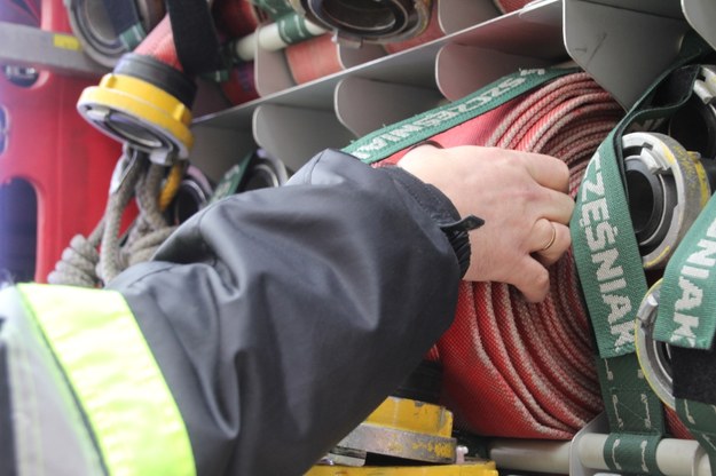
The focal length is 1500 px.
- From the camera, how far is the metal hose coupling seen at <143, 106> in metres? A rough figure will do. Number only.
= 1.5
- The green webbing strap seen at <448, 114> is less than 2 meters from camera, true?
= yes
- Depth reading at the surface at <362, 351> in metres? A rough figure will do. Number only.
= 0.9
